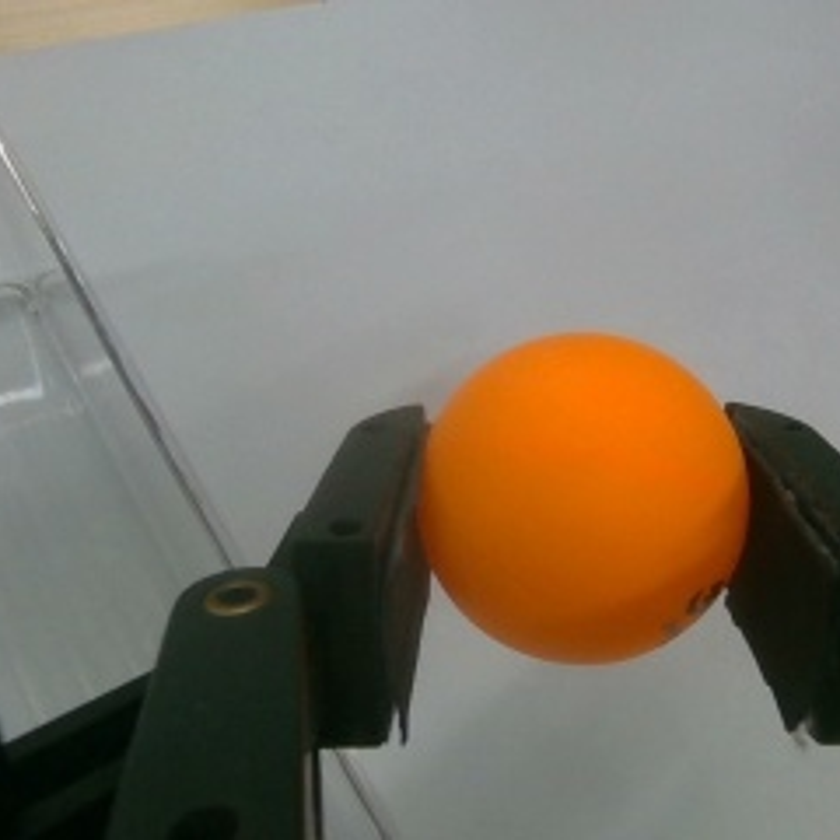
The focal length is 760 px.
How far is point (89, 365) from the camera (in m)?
0.222
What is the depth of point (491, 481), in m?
0.072
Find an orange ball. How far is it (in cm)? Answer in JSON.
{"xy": [586, 474], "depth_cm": 7.0}
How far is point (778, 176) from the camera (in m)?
0.350
